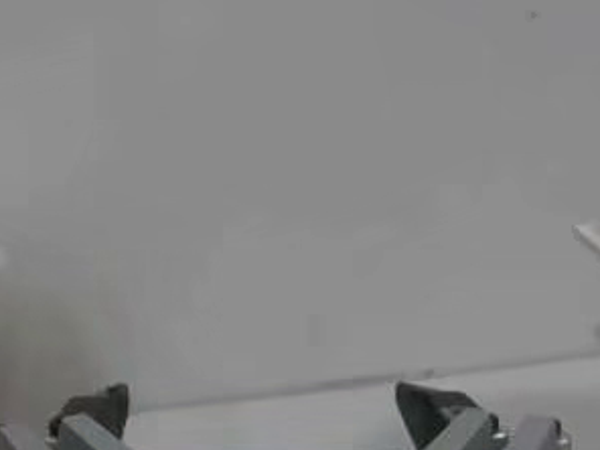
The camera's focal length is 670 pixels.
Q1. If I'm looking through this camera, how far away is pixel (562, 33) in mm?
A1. 625

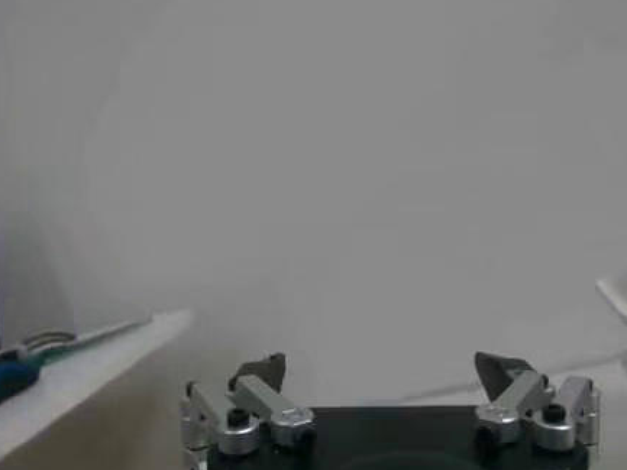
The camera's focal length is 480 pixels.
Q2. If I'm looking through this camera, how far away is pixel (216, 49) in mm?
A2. 669

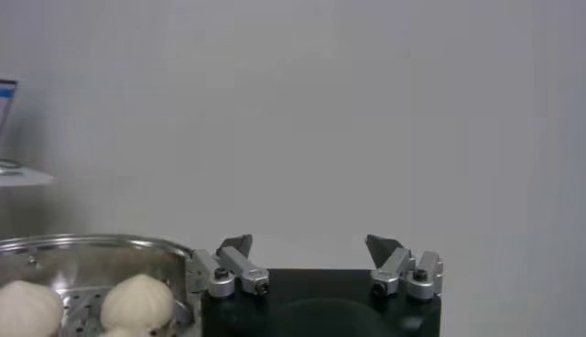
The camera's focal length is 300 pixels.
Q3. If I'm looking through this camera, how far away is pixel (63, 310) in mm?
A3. 353

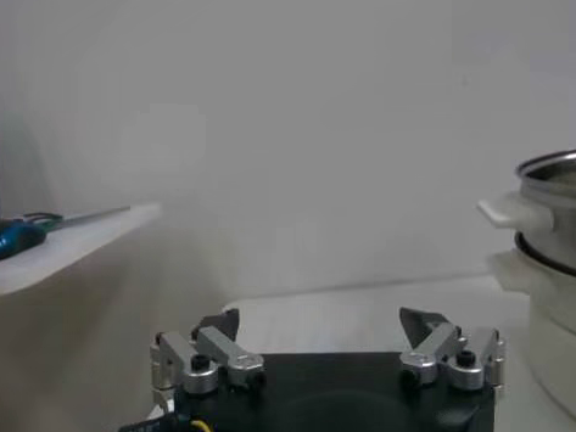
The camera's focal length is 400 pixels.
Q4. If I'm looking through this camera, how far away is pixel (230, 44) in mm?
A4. 672

